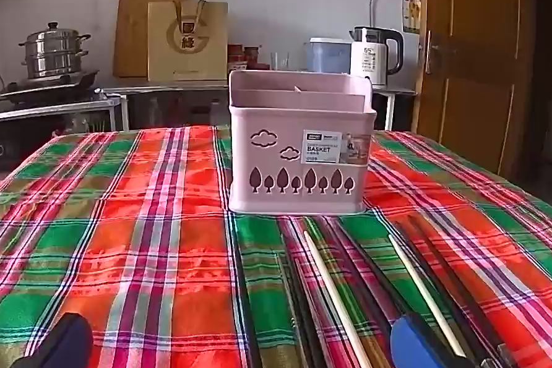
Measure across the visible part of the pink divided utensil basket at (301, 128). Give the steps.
Real size ~ 13.8 cm
Edges: (232, 142), (370, 142)
Size in the image = 370 - 232 = 138 px
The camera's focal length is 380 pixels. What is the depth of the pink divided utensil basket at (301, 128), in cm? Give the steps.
Distance from the camera = focal length * real size / size in the image = 380 * 13.8 / 138 = 38.0 cm
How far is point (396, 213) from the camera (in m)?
0.388
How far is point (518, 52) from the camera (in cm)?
139.9
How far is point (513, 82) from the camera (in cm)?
145.8
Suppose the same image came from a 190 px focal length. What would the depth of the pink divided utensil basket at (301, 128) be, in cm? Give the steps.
Distance from the camera = focal length * real size / size in the image = 190 * 13.8 / 138 = 19.0 cm
